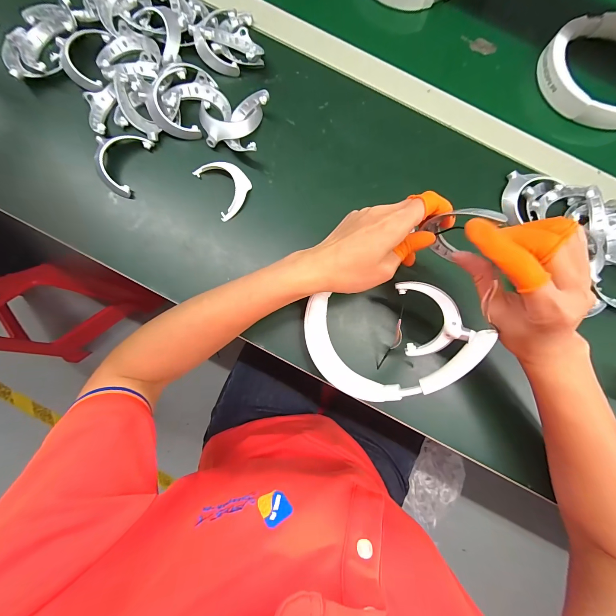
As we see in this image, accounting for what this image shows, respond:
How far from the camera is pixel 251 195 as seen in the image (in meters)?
0.334

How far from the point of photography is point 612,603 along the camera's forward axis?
0.740ft

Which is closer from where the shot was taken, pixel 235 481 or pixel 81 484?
pixel 81 484

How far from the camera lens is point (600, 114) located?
354 mm

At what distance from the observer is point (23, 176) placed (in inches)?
15.04

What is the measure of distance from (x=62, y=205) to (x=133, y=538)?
486mm

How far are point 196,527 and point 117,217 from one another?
53.6 centimetres

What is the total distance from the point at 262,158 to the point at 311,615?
39.0 centimetres

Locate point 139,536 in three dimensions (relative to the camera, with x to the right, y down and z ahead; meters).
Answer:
(-0.104, 0.141, 0.174)

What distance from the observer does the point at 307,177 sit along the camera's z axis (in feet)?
1.116

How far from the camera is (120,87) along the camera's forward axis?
0.319 m

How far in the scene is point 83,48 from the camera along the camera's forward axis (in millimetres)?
332

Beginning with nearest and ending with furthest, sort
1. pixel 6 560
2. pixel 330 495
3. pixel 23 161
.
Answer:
pixel 6 560
pixel 330 495
pixel 23 161

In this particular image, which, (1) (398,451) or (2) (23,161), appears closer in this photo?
(2) (23,161)

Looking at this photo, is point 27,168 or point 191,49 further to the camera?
point 27,168

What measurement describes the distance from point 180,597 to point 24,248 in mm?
766

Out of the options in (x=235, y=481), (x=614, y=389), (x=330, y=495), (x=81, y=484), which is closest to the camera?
(x=81, y=484)

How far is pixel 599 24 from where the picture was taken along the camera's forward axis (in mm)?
374

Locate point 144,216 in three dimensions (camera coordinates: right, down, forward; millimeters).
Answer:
(-325, -183, 560)

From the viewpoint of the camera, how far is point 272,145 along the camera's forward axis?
340 millimetres

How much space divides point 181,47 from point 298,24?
0.151 meters

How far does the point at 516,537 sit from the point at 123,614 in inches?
49.32

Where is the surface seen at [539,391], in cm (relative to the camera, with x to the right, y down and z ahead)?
(20.5, 7.4, 25.0)
